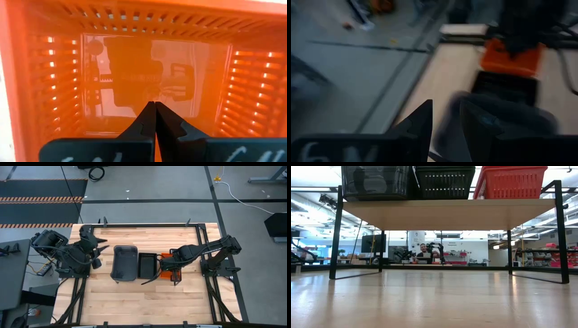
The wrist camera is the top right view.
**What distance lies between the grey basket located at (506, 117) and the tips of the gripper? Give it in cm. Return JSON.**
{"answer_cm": 24.2}

